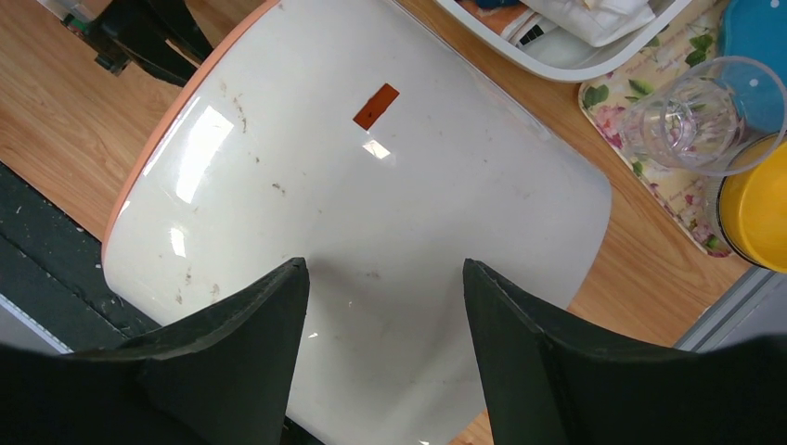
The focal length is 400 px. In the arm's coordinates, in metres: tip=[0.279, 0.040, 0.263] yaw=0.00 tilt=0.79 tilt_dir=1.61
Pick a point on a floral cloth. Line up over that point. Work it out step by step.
Floral cloth: at (681, 46)
Where the gripper would land: (374, 267)
Gap right in the picture ≈ 0.262 m
Gap up in the picture ≈ 0.156 m
Picture right, in the arm's axes = (cos(yaw), sin(yaw)) = (cos(0.00), sin(0.00)) = (1.000, 0.000)
Picture up, in the arm's axes = (-sin(yaw), cos(yaw)) = (0.000, 1.000)
Move = gap right · picture right + gap up · picture up = 0.262 · (1.000, 0.000) + 0.156 · (0.000, 1.000) = (0.262, 0.156) m
Target = tip + move = (0.279, 0.040) + (0.262, 0.156) = (0.541, 0.196) m
Distance to move = √(0.262² + 0.156²) = 0.305 m
Already lined up (within 0.02 m)? 0.305 ≥ 0.02, so no
